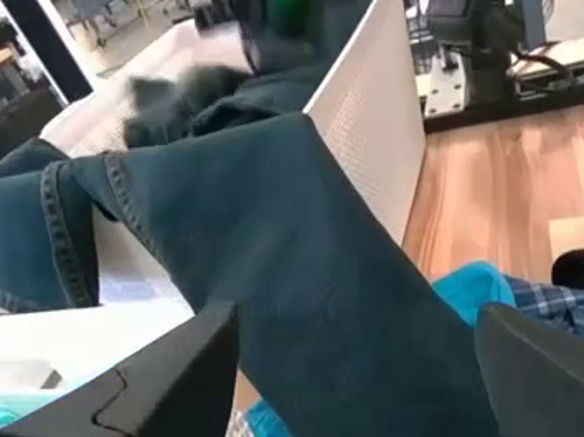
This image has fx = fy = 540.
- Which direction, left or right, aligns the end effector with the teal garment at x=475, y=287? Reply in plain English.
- To reach the teal garment at x=475, y=287, the hand has to go right.
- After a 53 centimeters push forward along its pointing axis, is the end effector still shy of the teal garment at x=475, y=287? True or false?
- False.
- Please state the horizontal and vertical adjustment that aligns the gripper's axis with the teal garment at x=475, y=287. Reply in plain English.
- Aligning the claw with the teal garment at x=475, y=287 in the gripper's frame takes 10.1 centimeters to the right and 10.9 centimeters down.
